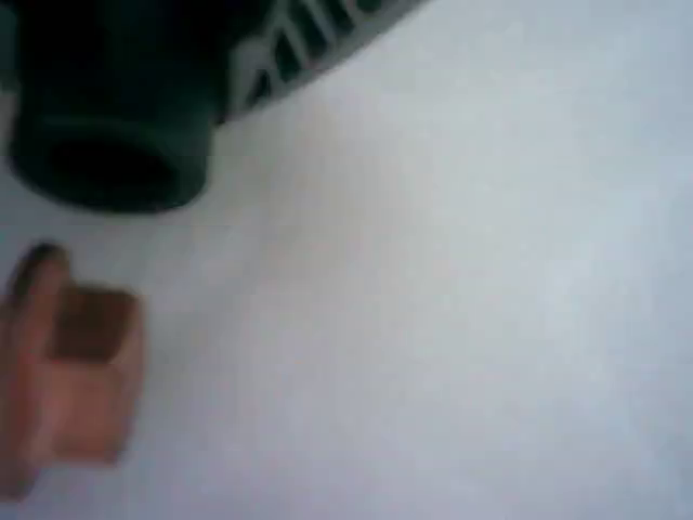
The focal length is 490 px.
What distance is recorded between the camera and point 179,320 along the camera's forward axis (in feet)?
0.499

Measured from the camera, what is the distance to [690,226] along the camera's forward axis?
0.465 feet

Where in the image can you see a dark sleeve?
(109,130)

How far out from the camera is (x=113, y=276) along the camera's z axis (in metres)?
0.148

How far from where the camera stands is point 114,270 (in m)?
0.147

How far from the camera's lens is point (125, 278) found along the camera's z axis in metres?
0.148
